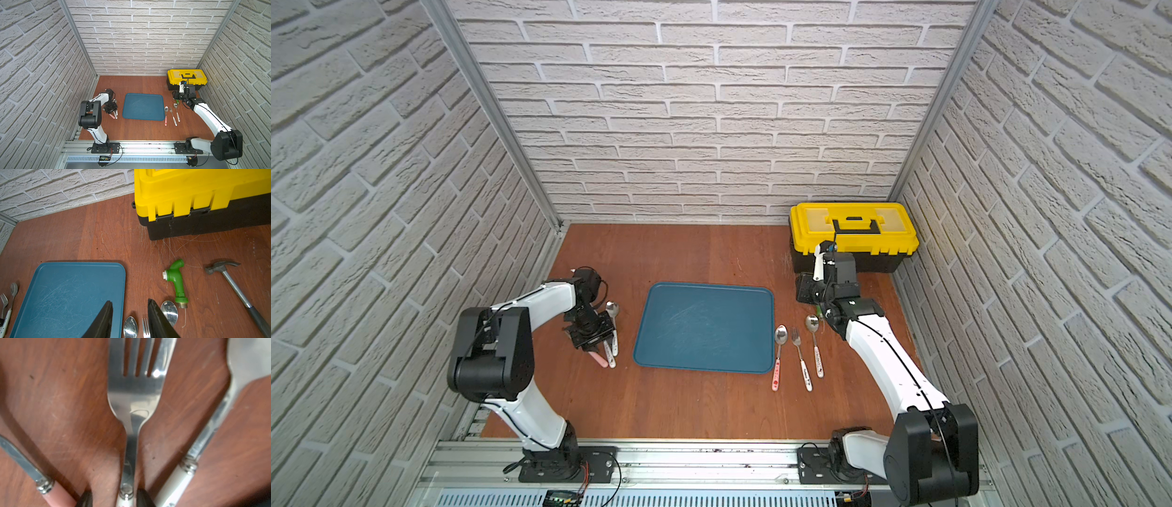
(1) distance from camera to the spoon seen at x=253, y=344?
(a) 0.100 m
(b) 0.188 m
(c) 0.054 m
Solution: (c) 0.054 m
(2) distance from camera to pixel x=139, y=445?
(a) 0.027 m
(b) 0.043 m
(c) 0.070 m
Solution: (c) 0.070 m
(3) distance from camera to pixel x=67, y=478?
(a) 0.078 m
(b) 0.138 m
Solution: (a) 0.078 m
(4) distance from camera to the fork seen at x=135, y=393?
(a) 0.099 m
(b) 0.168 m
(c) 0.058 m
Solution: (c) 0.058 m
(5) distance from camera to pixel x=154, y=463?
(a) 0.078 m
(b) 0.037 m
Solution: (a) 0.078 m
